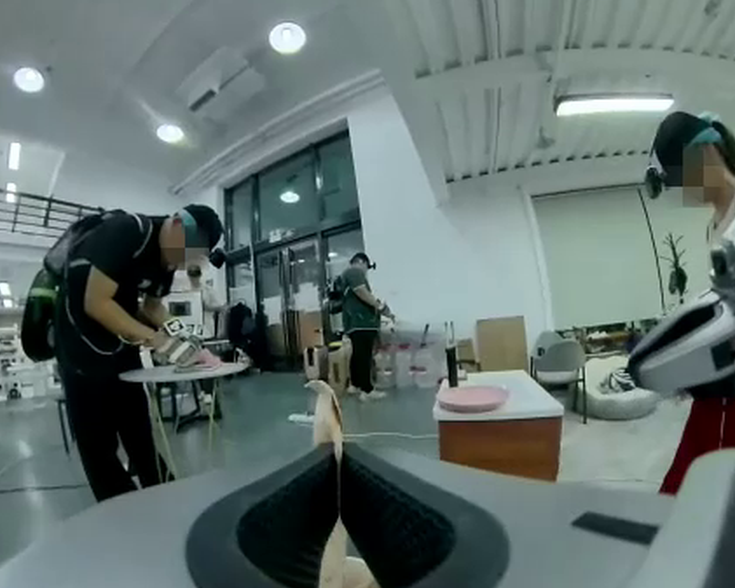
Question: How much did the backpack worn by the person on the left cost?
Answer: I can't tell what the backpack cost from a photo.

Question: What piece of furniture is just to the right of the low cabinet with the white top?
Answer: It's a grey chair.

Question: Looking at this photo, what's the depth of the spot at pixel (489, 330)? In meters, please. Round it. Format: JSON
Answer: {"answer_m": 3.3}

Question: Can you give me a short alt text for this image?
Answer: People wearing head-mounted gear work in a bright, high-ceilinged room, seen from behind a dark gripper holding a thin, pale item.

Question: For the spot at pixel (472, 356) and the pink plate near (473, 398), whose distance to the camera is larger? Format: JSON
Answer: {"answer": "spot at pixel (472, 356)"}

